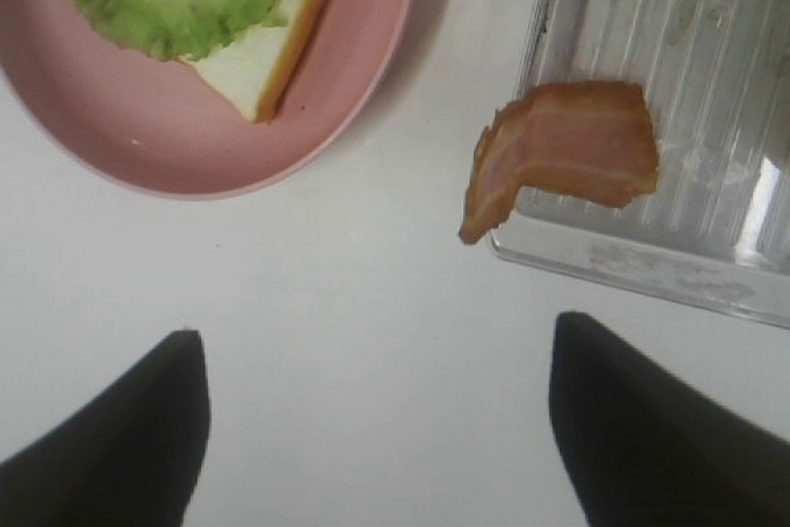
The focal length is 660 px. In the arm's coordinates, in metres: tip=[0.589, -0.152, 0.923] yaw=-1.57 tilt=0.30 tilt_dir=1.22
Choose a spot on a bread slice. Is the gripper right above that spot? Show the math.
Bread slice: at (250, 69)
Going straight down, the gripper lands at: (472, 165)
Error right in the image ~ -0.093 m
Error up in the image ~ 0.040 m
Image right, in the arm's axes = (cos(yaw), sin(yaw)) = (cos(-1.57), sin(-1.57)) = (0.001, -1.000)
Image up, in the arm's axes = (-sin(yaw), cos(yaw)) = (1.000, 0.001)
Move = error right * image right + error up * image up = -0.093 * (0.001, -1.000) + 0.040 * (1.000, 0.001) = (0.040, 0.093) m
New position = tip + move = (0.589, -0.152) + (0.040, 0.093) = (0.629, -0.059) m
Distance to move = sqrt(0.040**2 + 0.093**2) = 0.101 m
Lined up (within 0.02 m)? 0.101 >= 0.02, so no
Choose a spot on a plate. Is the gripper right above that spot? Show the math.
Plate: at (138, 118)
Going straight down, the gripper lands at: (472, 165)
Error right in the image ~ -0.159 m
Error up in the image ~ 0.014 m
Image right, in the arm's axes = (cos(yaw), sin(yaw)) = (cos(-1.57), sin(-1.57)) = (0.001, -1.000)
Image up, in the arm's axes = (-sin(yaw), cos(yaw)) = (1.000, 0.001)
Move = error right * image right + error up * image up = -0.159 * (0.001, -1.000) + 0.014 * (1.000, 0.001) = (0.014, 0.159) m
New position = tip + move = (0.589, -0.152) + (0.014, 0.159) = (0.603, 0.007) m
Distance to move = sqrt(0.014**2 + 0.159**2) = 0.160 m
Lined up (within 0.02 m)? 0.160 >= 0.02, so no
